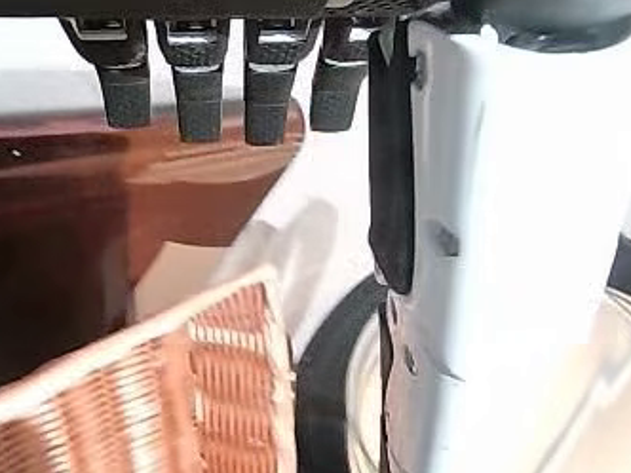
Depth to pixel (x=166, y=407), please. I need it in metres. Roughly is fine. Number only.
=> 0.44
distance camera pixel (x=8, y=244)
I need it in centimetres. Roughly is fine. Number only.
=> 35
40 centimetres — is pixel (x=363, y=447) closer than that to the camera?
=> nope
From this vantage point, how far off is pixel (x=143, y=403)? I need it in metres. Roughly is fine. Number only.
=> 0.42
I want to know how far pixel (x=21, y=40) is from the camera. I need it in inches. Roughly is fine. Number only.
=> 27
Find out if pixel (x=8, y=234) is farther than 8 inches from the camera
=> yep
